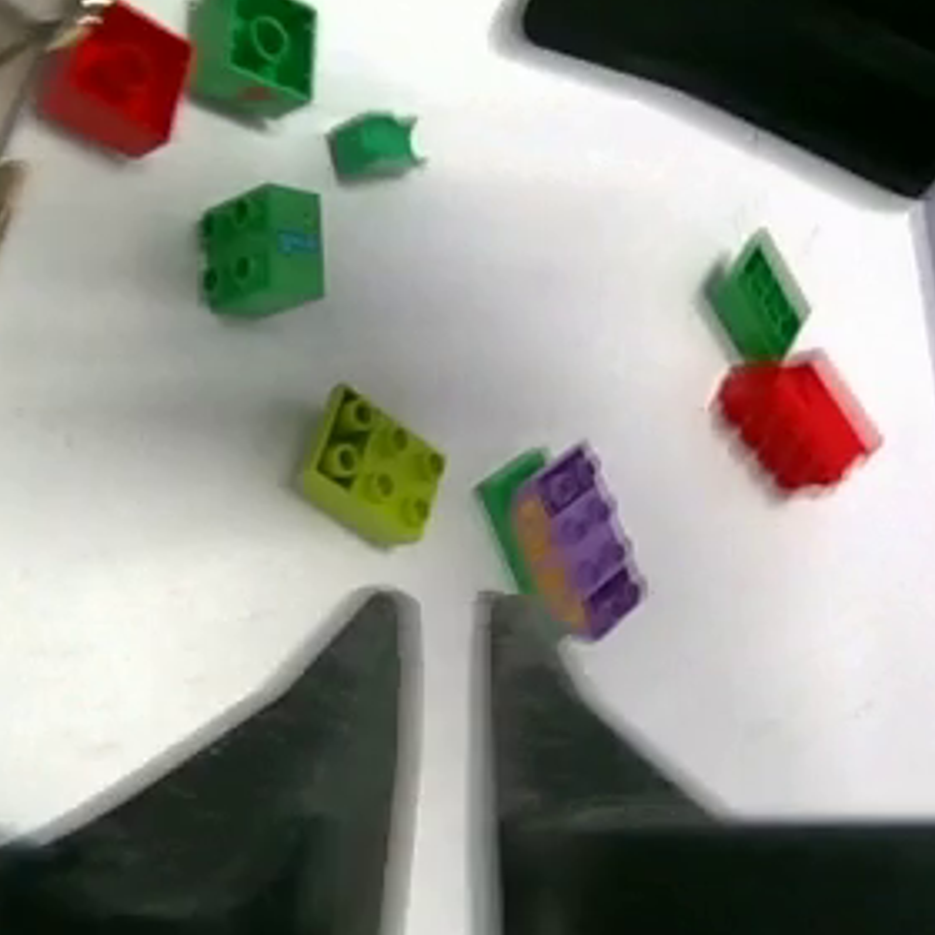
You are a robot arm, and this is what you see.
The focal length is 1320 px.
1. If an outpainting tool extended the scene outward past the lime-yellow brick near [368, 462], away from the purple brick near [579, 535], which border would grow, left or right?
left
2. Sweeping a sheet leftward across the whole view, which ends up covered last: the lime-yellow brick near [368, 462] or the purple brick near [579, 535]?
the lime-yellow brick
